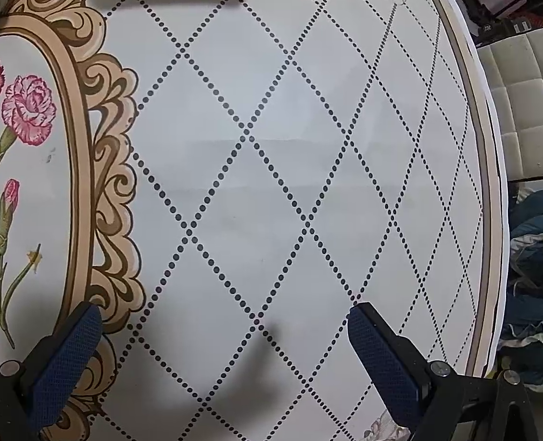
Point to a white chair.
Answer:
(538,105)

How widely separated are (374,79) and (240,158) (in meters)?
0.122

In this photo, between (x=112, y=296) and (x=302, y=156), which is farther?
(x=302, y=156)

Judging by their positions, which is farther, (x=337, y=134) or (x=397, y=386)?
(x=337, y=134)

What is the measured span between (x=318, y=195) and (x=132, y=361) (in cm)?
14.2

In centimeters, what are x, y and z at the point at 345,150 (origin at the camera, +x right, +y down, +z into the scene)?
(4.7, -4.3, 18.0)

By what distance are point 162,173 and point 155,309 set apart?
0.071 m

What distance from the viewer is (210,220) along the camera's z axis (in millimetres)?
152

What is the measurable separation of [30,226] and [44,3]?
15.1 centimetres

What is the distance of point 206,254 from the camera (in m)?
0.151

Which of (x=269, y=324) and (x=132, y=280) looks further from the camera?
(x=269, y=324)

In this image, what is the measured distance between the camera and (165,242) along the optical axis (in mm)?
144

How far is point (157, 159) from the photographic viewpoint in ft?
0.467

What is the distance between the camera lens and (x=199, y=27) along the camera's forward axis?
0.149m

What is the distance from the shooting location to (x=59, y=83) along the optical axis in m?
0.121

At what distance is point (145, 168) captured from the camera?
140mm

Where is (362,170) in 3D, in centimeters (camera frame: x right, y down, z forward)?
(5.9, -3.2, 18.5)

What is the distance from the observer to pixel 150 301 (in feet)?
0.462
